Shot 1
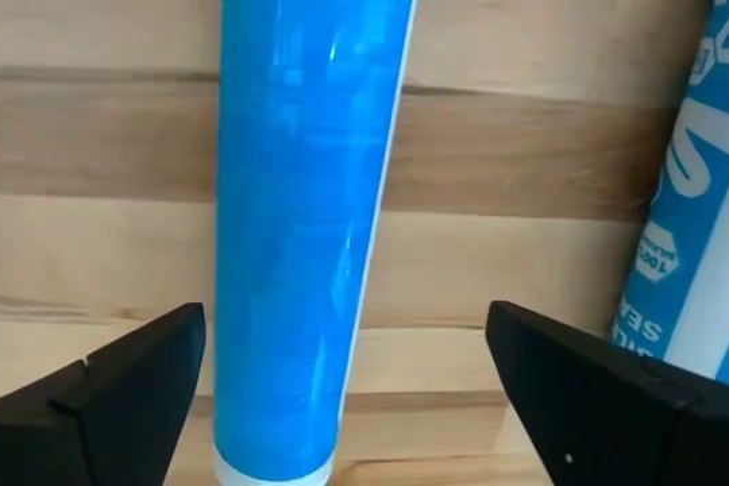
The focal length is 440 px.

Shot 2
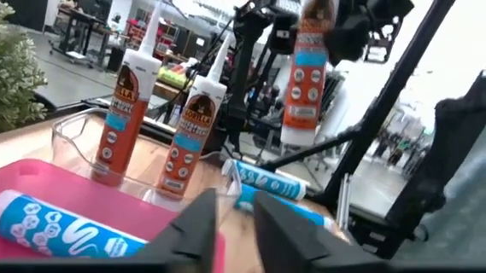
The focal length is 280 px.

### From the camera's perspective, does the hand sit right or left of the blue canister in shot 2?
Right

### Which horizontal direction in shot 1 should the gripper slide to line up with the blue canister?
Right

